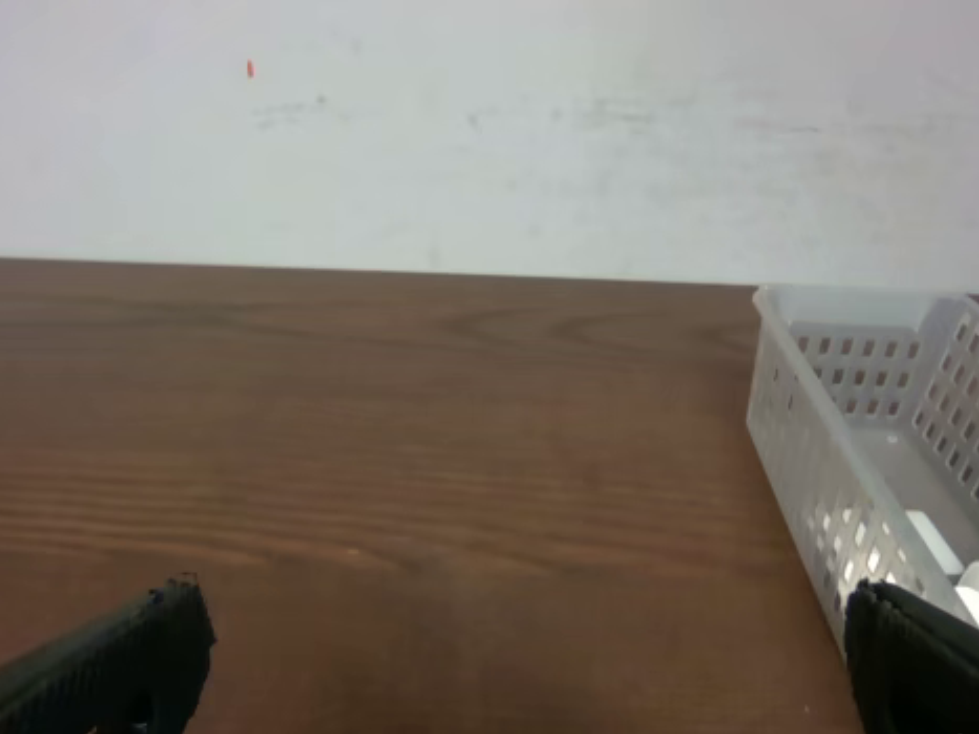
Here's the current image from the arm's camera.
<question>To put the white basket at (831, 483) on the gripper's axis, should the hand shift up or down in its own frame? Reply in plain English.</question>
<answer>To aim directly at the white basket at (831, 483), the end effector must shift, in its own frame, down.</answer>
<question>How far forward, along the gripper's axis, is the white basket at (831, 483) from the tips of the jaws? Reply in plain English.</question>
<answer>To be level with the white basket at (831, 483), the gripper must still advance 17.1 cm.</answer>
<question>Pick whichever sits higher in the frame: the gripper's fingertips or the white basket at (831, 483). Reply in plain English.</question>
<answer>The white basket at (831, 483) is higher in the frame.</answer>
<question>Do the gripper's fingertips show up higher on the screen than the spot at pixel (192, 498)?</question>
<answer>No.</answer>
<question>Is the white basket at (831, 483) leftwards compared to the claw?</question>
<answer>no</answer>
